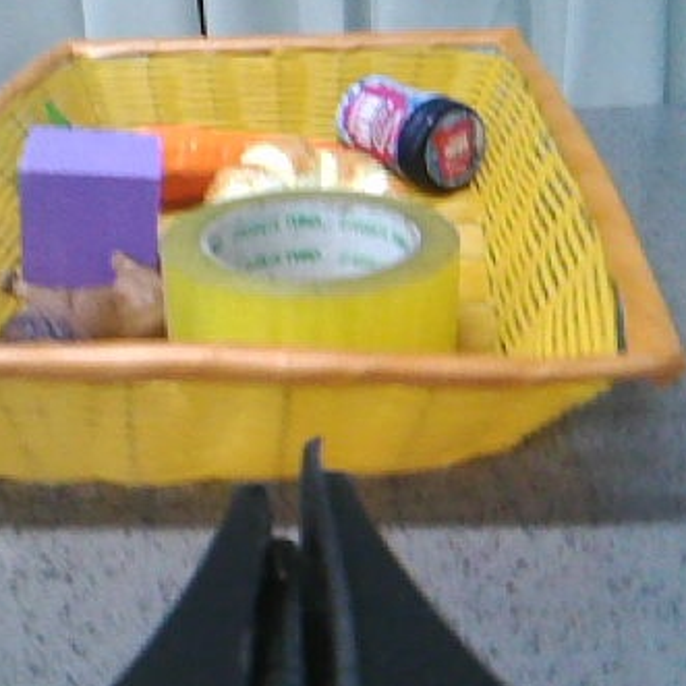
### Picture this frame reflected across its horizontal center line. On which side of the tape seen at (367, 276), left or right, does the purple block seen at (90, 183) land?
Left.

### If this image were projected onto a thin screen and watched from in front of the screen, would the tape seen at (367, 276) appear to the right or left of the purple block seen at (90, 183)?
Right.

